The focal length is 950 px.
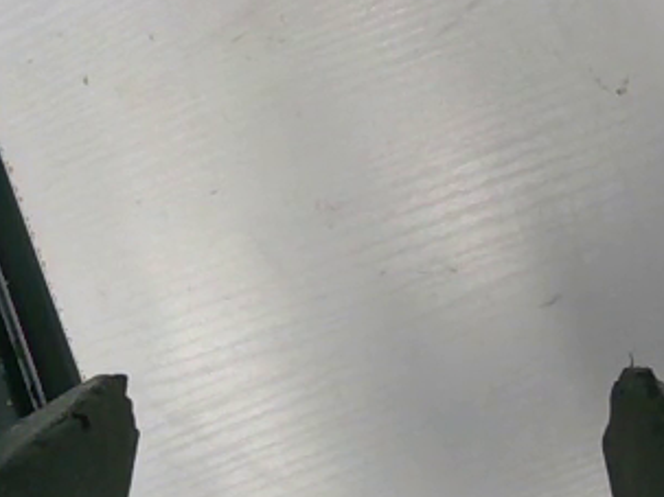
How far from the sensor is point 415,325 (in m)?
0.323

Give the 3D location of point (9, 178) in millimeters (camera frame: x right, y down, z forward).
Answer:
(-119, -26, 357)

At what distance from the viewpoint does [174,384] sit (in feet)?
1.123

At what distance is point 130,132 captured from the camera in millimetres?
347

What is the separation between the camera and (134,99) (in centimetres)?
34.7

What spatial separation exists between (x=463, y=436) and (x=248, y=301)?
0.291 feet

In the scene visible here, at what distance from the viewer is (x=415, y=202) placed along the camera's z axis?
0.324 metres

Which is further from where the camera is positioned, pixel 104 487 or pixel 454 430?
pixel 454 430

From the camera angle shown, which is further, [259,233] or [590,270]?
[259,233]

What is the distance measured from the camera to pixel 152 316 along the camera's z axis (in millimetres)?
344

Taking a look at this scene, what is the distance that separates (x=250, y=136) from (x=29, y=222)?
0.090 m

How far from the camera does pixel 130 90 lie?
1.139 feet

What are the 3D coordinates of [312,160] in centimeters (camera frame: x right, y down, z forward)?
(-0.6, -3.0, 33.2)

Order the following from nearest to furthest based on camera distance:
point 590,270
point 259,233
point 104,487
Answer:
1. point 104,487
2. point 590,270
3. point 259,233

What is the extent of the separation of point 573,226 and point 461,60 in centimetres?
6.8

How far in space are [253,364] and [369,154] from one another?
0.084m

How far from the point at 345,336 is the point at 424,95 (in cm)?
8.7

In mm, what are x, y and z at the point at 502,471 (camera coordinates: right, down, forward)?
(58, 76, 316)

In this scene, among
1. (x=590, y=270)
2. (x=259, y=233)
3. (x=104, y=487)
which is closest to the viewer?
(x=104, y=487)

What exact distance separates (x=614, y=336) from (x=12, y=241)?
0.220 m

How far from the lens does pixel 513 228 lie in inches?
12.46

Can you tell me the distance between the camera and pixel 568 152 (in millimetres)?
313
